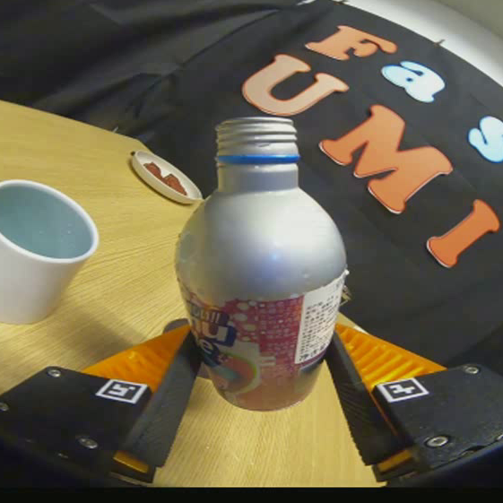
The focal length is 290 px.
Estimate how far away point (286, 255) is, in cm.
8.9
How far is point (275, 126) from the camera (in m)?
0.09
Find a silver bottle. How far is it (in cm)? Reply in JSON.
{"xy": [261, 256], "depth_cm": 8.8}
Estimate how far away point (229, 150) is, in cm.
9.4
